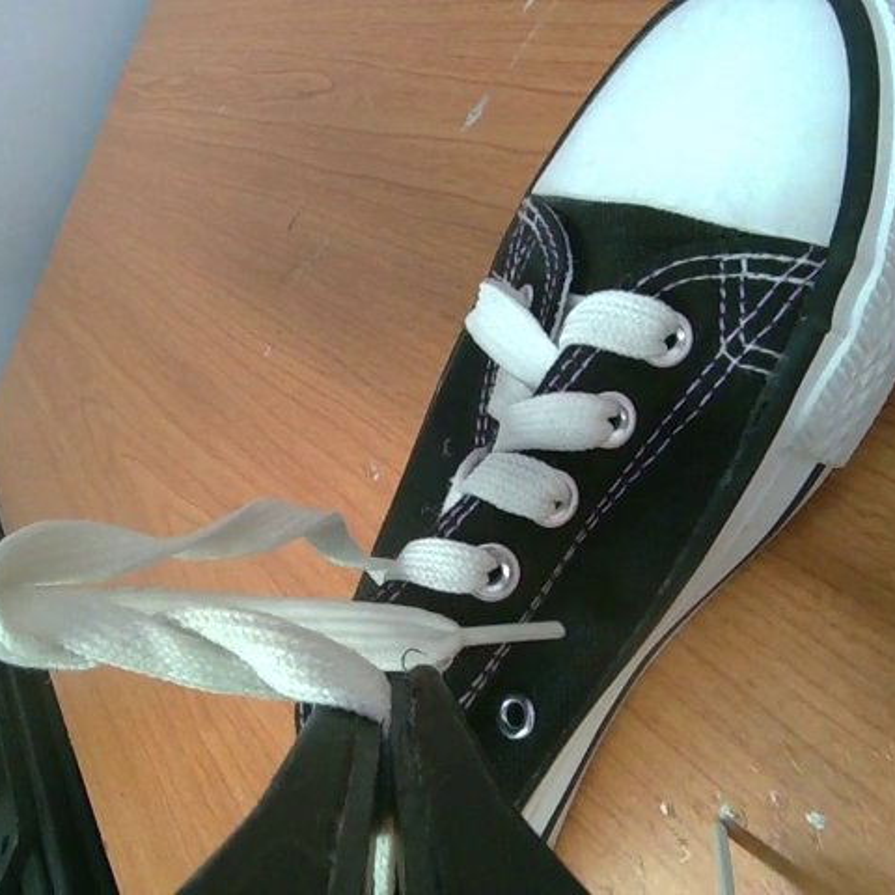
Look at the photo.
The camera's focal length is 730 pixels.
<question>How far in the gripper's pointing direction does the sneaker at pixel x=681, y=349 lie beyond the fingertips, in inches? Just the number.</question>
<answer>1.9</answer>
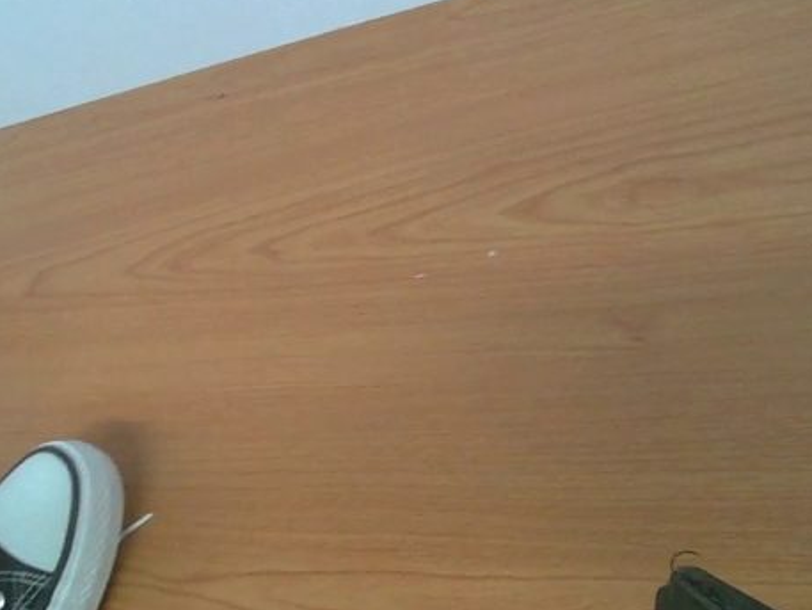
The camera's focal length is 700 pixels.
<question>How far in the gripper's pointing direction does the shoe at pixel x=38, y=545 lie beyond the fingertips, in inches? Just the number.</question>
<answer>6.5</answer>
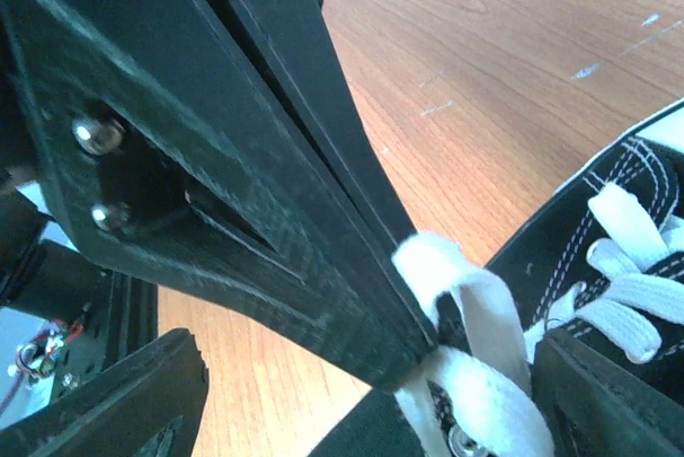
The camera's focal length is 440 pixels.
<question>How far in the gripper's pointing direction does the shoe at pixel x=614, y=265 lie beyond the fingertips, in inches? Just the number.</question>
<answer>1.3</answer>
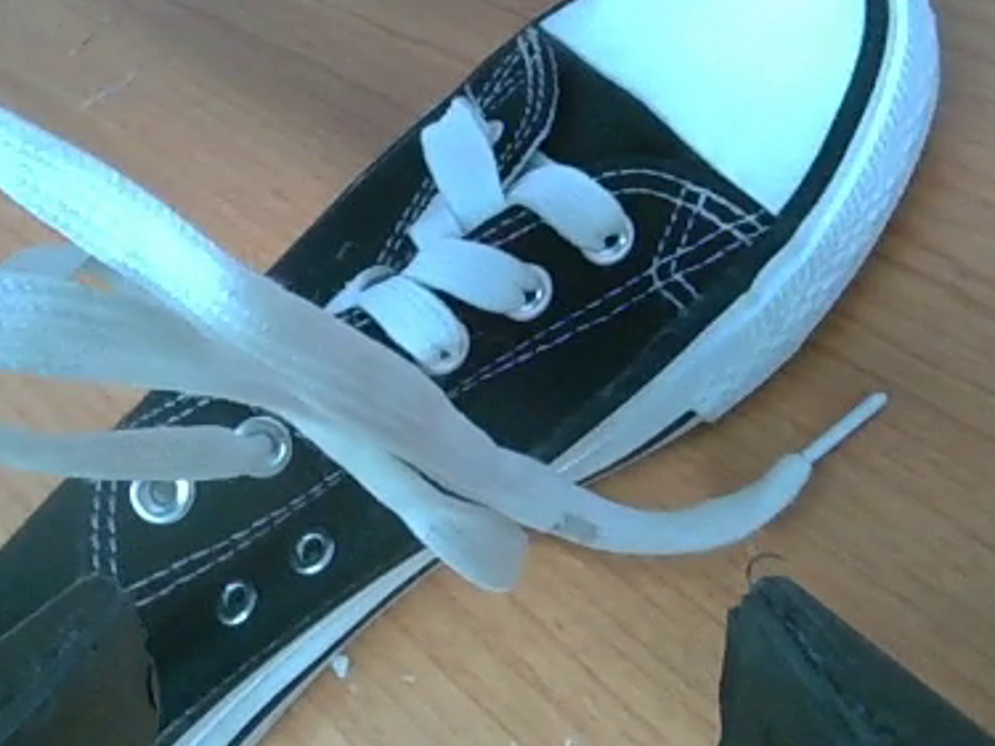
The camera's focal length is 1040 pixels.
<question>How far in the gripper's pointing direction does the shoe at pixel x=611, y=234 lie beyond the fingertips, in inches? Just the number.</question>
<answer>3.4</answer>
